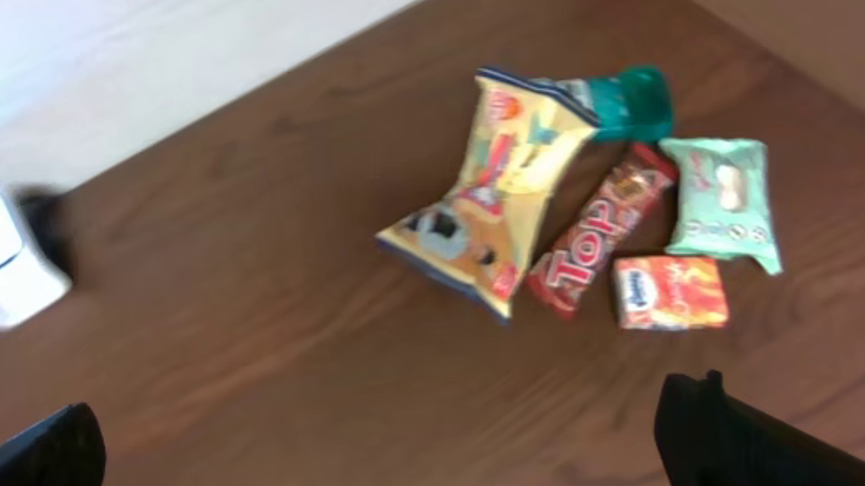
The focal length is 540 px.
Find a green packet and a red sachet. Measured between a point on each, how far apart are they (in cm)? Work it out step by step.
Green packet: pixel (725, 214), depth ≈ 43.1 cm
Red sachet: pixel (640, 179), depth ≈ 47.9 cm
Difference across the image ≈ 5.5 cm
Depth difference = 47.9 - 43.1 = 4.8 cm
Distance = √(difference across the image² + depth difference²) = √(5.5² + 4.8²) = 7.3 cm
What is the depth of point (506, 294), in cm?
44.4
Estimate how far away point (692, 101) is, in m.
0.526
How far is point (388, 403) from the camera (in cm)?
45.4
